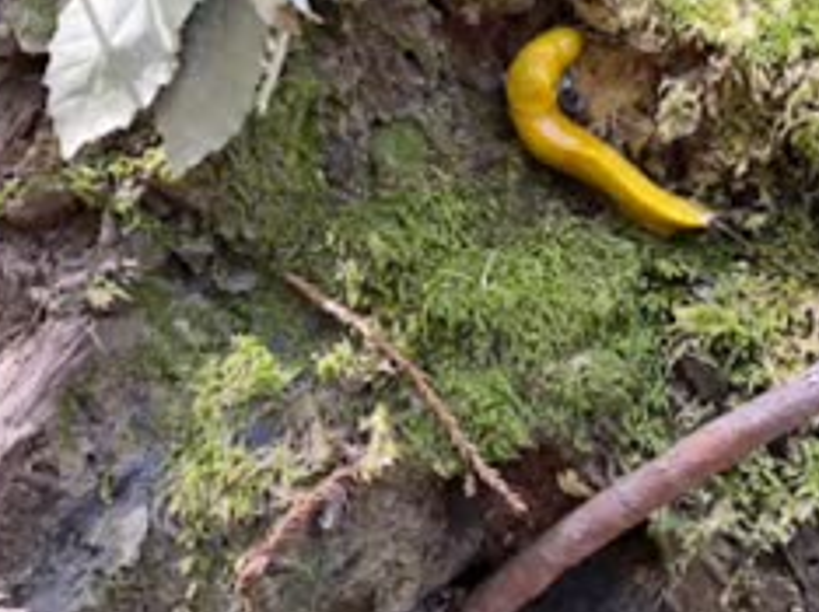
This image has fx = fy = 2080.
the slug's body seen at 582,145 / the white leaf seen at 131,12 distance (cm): 21.0
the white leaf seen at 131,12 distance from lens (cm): 80.3
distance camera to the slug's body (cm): 90.3
